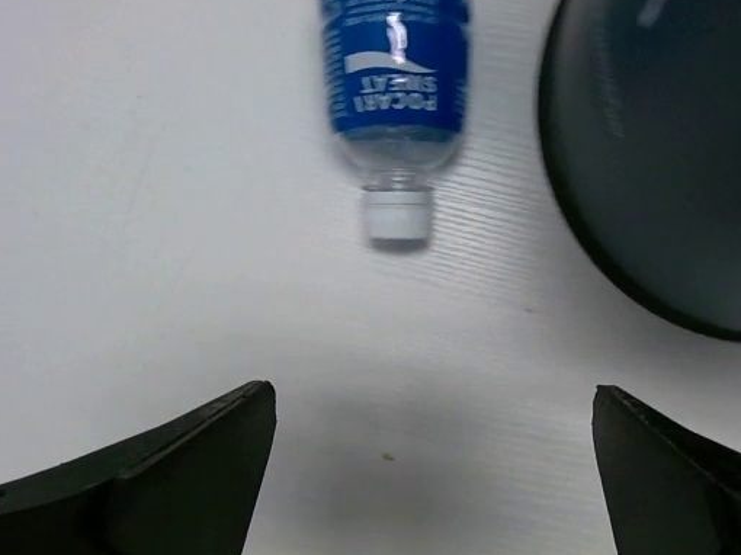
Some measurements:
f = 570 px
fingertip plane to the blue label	14.3 centimeters
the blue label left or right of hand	left
